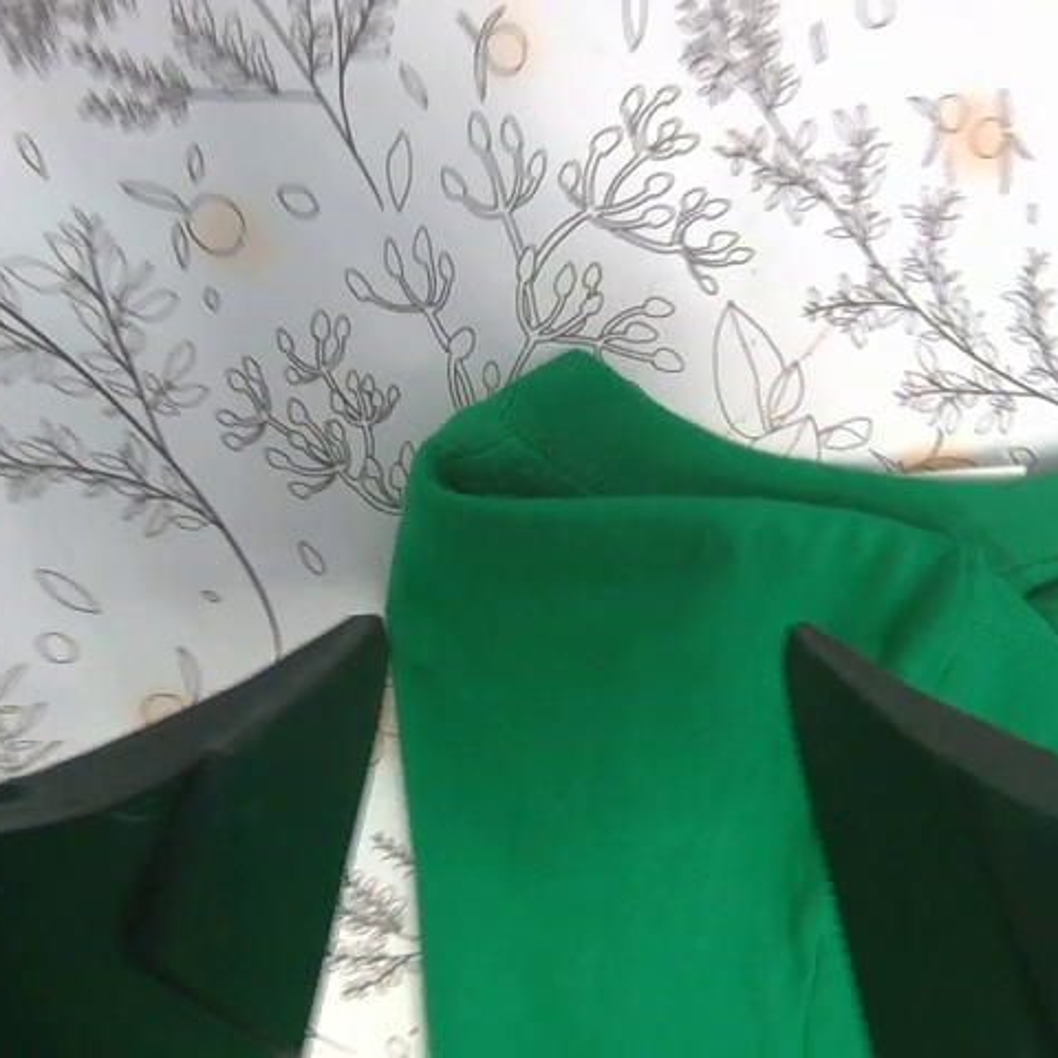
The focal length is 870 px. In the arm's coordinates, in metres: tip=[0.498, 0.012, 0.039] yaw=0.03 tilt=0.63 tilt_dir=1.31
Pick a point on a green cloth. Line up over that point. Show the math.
Green cloth: pixel (607, 567)
Spot straight below the gripper: (562, 608)
Error right in the picture ≈ 0.008 m
Error up in the picture ≈ 0.009 m
Picture right, in the arm's axes = (cos(yaw), sin(yaw)) = (cos(0.03), sin(0.03)) = (1.000, 0.030)
Picture up, in the arm's axes = (-sin(yaw), cos(yaw)) = (-0.030, 1.000)
Move = error right × picture right + error up × picture up = 0.008 × (1.000, 0.030) + 0.009 × (-0.030, 1.000) = (0.008, 0.009) m
Goal = tip + move = (0.498, 0.012) + (0.008, 0.009) = (0.506, 0.021) m
Length of the move = √(0.008² + 0.009²) = 0.012 m
Lined up before the move (within 0.02 m)? 0.012 < 0.02, so yes
